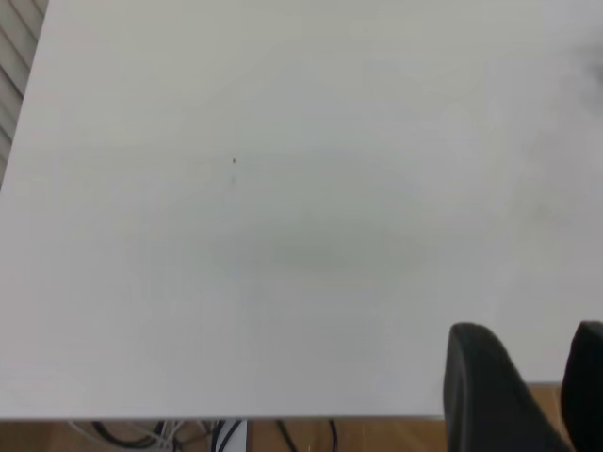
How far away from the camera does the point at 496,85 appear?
0.577m

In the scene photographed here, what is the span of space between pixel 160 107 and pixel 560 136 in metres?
0.387

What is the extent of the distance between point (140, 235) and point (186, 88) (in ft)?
0.543

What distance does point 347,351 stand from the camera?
47.0 cm

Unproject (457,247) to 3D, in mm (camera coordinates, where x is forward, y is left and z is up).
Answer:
(505, -131, -13)

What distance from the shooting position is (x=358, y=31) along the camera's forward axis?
0.611m

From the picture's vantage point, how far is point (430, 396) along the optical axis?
453mm

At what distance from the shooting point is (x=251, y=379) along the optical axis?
1.519 feet

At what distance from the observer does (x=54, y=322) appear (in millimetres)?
489

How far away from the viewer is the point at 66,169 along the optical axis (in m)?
0.551

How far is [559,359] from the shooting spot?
1.514ft

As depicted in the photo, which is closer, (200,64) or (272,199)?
(272,199)

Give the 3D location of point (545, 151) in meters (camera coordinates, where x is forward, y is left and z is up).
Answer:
(0.543, -0.222, 0.077)

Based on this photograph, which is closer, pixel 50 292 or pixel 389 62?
pixel 50 292

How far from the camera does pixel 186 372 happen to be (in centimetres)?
46.7

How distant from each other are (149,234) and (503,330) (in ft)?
1.034

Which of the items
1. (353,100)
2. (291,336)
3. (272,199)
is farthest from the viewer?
(353,100)

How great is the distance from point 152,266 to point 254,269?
0.090 meters

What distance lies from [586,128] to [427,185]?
0.541 ft

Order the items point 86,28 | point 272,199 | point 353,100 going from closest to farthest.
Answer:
point 272,199, point 353,100, point 86,28

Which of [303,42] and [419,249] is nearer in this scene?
[419,249]

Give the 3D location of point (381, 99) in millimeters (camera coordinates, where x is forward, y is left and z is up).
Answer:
(575, -73, 133)

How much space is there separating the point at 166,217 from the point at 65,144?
133 mm
